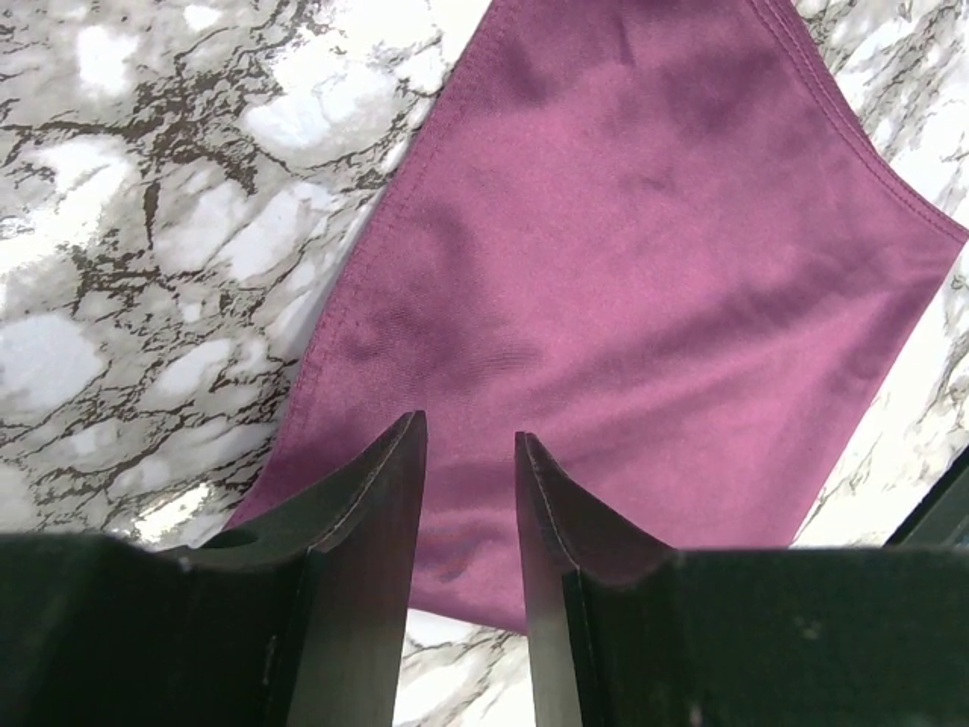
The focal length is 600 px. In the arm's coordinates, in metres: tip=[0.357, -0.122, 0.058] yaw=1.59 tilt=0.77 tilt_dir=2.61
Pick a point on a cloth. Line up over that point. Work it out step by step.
Cloth: pixel (641, 250)
Spot straight below the gripper: (413, 407)
Gap right in the picture: about 0.085 m
Gap up in the picture: about 0.045 m
Picture right, in the arm's axes = (cos(yaw), sin(yaw)) = (cos(1.59), sin(1.59)) = (-0.019, 1.000)
Picture up, in the arm's axes = (-sin(yaw), cos(yaw)) = (-1.000, -0.019)
Move = gap right * picture right + gap up * picture up = 0.085 * (-0.019, 1.000) + 0.045 * (-1.000, -0.019) = (-0.047, 0.084) m
New position = tip + move = (0.357, -0.122) + (-0.047, 0.084) = (0.310, -0.038) m
Length of the move = sqrt((-0.047)^2 + 0.084^2) = 0.096 m
Lined up before moving (within 0.02 m)? 0.096 >= 0.02, so no
